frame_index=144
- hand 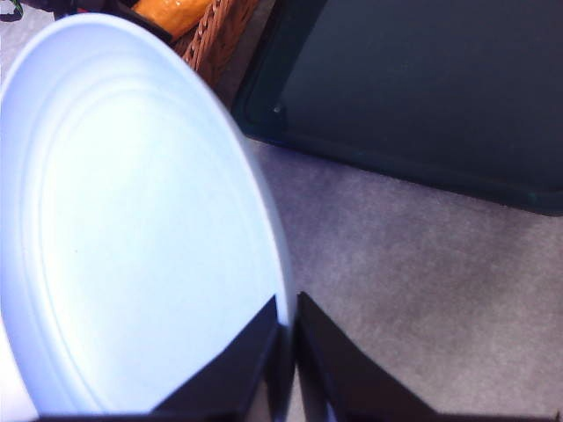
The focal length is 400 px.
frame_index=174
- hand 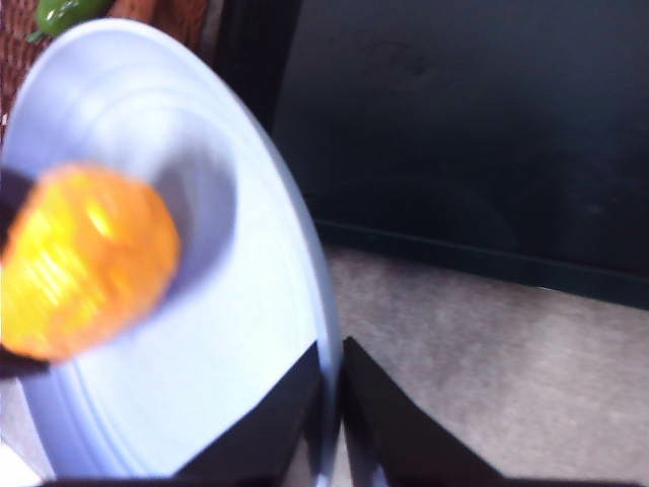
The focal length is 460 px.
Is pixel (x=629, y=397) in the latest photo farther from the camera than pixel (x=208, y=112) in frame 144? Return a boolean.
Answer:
True
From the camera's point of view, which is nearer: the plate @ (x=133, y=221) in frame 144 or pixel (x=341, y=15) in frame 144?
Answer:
plate @ (x=133, y=221) in frame 144
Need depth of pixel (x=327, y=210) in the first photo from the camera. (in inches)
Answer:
11.3
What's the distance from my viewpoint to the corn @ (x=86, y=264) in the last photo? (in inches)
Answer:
5.7
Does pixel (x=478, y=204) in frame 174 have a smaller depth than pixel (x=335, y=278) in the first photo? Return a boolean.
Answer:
True
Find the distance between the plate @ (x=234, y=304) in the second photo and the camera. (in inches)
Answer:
5.9
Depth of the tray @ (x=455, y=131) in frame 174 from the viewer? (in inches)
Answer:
7.6
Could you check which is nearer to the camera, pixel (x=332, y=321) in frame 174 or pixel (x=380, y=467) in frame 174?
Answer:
pixel (x=380, y=467) in frame 174
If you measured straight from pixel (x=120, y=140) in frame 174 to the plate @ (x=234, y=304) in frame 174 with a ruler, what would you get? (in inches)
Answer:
3.1
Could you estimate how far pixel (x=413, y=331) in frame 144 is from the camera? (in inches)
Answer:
9.5
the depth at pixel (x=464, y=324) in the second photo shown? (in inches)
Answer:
7.4
